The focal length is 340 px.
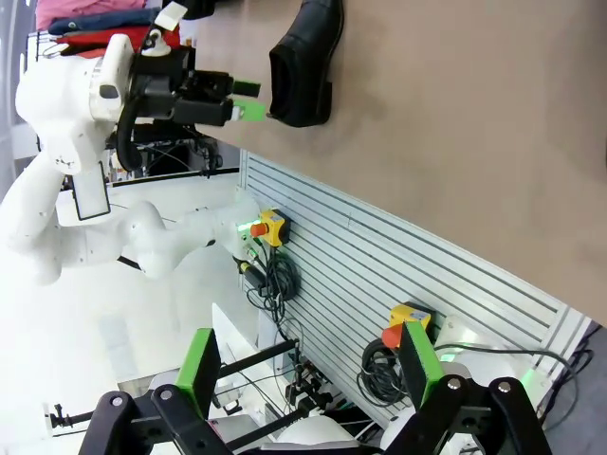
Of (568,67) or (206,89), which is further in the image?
(206,89)

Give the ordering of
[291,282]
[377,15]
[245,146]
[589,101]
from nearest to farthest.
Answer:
[589,101] → [377,15] → [245,146] → [291,282]

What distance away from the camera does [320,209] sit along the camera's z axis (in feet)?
2.765

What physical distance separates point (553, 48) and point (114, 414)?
44.4 centimetres

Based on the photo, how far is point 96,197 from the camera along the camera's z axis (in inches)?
41.07

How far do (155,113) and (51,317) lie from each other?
3.829ft

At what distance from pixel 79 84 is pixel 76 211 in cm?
92.3

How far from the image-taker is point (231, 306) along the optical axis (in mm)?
1479

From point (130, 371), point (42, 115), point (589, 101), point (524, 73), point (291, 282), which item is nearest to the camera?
point (589, 101)

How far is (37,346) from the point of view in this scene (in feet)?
3.429

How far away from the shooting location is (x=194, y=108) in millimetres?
360

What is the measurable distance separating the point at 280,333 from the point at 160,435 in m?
1.046

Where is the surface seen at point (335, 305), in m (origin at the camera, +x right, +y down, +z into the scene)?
(0.081, 0.185, 0.873)

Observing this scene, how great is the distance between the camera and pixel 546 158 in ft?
0.987

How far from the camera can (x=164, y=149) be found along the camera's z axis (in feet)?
11.201

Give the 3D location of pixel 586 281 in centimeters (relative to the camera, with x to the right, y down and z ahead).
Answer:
(31.0, 5.2, 28.4)

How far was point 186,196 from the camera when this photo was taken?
1.251 metres

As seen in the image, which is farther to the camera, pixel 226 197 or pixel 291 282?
pixel 226 197

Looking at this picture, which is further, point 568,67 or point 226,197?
point 226,197

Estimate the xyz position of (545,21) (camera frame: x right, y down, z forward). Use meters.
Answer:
(0.260, -0.228, 0.251)

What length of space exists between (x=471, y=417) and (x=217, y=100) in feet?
1.287

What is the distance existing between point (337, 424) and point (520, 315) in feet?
1.806

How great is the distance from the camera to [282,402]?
3.338 ft
